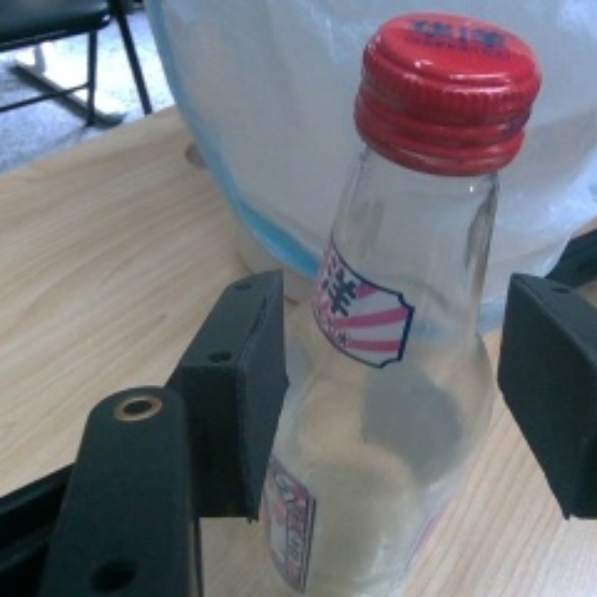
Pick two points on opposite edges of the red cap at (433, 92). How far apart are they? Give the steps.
Physical size ~ 2.6 cm
Edges: (362, 78), (527, 111)
Apparent size = sqrt((527 - 362)**2 + (111 - 78)**2) = 168 px
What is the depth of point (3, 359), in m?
0.277
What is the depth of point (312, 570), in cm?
16.7
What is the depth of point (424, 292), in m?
0.086
